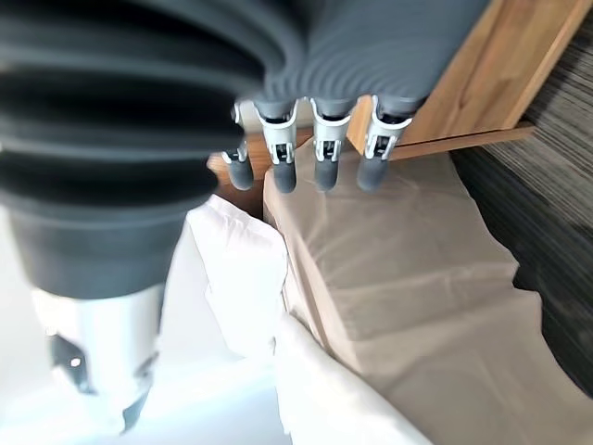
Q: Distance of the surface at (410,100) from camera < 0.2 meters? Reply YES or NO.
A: YES
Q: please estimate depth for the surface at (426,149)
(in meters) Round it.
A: 0.60 meters
